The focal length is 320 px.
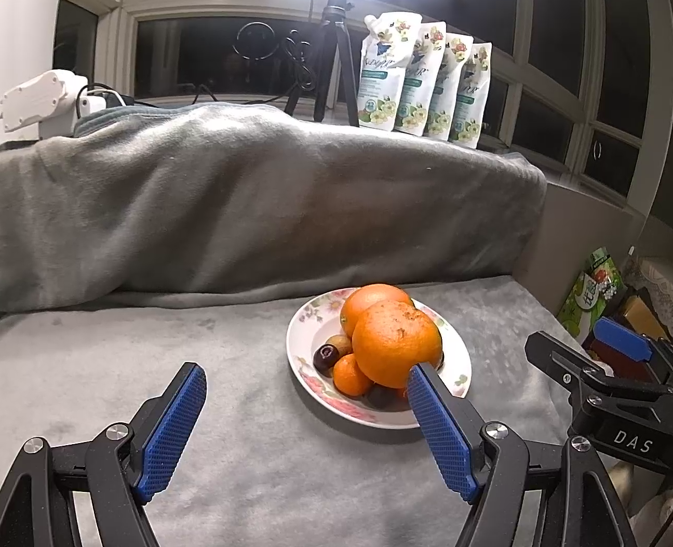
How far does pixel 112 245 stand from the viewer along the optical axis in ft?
0.869

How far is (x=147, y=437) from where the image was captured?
0.067m

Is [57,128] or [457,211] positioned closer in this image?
[57,128]

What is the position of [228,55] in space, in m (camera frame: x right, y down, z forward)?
(-0.343, -0.738, 0.844)

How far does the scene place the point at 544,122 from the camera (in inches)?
52.02

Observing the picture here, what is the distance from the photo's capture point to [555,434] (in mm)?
238

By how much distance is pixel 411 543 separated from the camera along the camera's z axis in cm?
15.8

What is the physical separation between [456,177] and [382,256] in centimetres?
14.5

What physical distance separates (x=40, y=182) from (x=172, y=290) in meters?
0.205

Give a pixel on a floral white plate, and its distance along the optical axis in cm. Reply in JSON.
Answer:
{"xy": [308, 318], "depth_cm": 31.7}

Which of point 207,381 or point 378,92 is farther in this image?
point 378,92

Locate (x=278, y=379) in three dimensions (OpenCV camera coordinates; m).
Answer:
(-0.051, 0.096, 0.275)

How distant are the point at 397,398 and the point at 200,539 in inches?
7.80

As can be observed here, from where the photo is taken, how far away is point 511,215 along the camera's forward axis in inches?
17.76

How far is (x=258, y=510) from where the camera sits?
17.0cm

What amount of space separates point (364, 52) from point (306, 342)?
0.519 m

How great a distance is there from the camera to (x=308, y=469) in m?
0.206

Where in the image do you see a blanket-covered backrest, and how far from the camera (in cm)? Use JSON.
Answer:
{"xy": [236, 206], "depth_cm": 31.5}

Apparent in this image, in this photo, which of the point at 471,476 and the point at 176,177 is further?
the point at 176,177
